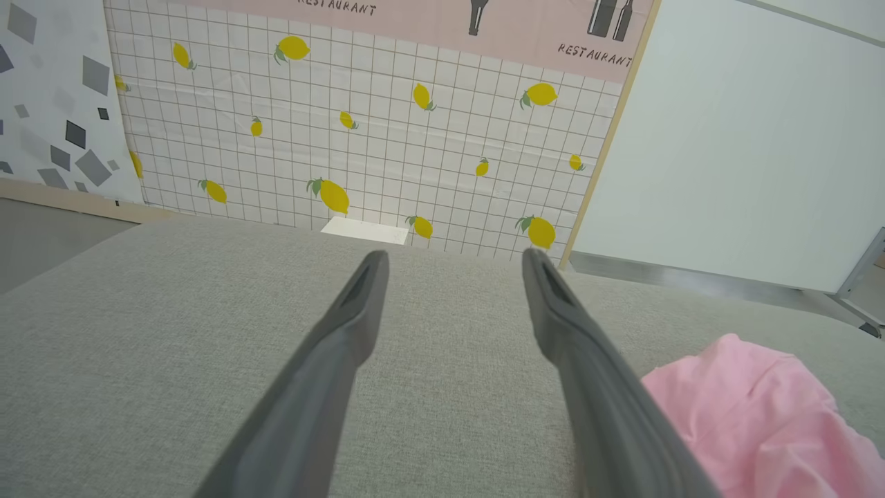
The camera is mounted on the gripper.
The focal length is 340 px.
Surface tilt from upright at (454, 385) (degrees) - 90 degrees
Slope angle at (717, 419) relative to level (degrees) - 33 degrees
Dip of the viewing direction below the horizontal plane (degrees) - 29 degrees
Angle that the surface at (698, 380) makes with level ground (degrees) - 29 degrees
